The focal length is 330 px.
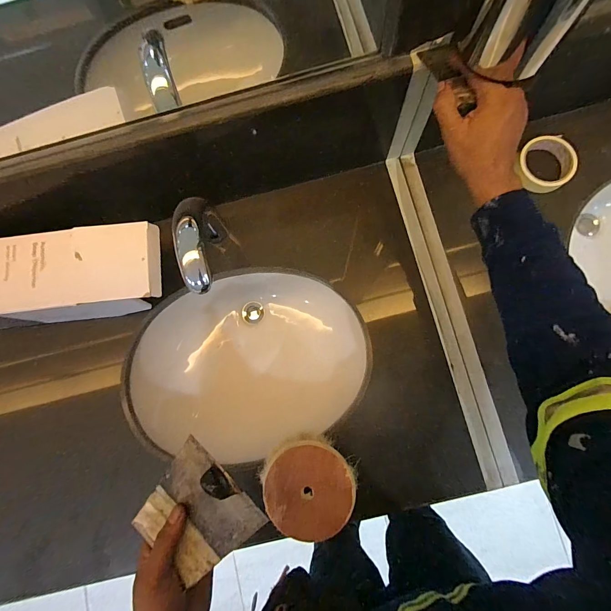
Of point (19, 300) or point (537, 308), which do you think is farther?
point (19, 300)

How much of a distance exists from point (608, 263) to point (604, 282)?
47 millimetres

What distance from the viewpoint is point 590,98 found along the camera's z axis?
0.62 m

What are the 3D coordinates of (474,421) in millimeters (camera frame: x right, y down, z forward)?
(276, 189, 536)

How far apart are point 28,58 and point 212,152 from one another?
76.3cm

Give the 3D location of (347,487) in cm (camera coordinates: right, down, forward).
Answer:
(6.1, 26.4, 47.6)

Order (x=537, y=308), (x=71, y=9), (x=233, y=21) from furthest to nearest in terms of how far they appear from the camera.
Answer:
(x=71, y=9)
(x=233, y=21)
(x=537, y=308)

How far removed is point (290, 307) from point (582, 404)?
23.46 inches

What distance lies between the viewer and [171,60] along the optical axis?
2.644 ft

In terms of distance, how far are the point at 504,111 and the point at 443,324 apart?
320 millimetres

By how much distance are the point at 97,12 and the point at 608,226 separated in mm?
1479

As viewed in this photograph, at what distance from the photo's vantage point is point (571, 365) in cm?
32.4

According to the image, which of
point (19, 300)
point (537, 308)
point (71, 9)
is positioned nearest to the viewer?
point (537, 308)

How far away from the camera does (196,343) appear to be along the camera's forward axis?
29.13 inches

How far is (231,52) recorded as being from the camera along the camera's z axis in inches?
31.73

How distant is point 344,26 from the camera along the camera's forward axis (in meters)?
0.66

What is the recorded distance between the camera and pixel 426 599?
346 millimetres

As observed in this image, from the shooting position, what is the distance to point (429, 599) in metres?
0.34

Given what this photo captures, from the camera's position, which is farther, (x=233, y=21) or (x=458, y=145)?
(x=233, y=21)

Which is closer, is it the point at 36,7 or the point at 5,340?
the point at 36,7

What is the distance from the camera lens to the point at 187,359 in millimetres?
719

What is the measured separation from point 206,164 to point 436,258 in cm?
45.0

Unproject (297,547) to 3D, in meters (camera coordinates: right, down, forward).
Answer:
(-0.031, 0.950, 1.287)
